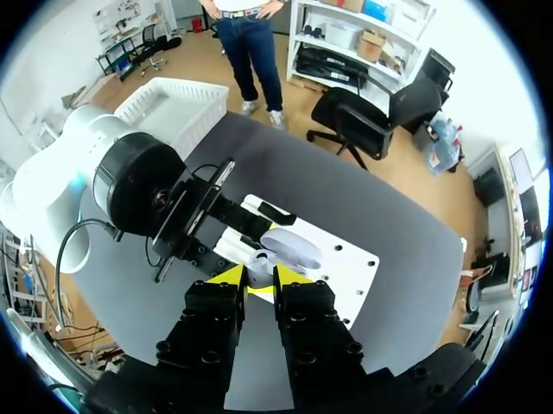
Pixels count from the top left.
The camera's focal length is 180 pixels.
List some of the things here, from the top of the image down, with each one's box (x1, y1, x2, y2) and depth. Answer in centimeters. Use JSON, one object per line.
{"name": "black bag", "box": [296, 47, 368, 88], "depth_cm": 140.6}
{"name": "white plastic basket", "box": [114, 78, 229, 160], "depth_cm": 45.5}
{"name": "black office chair", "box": [307, 78, 442, 170], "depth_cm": 77.5}
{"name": "white board with holes", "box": [213, 195, 379, 329], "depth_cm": 29.8}

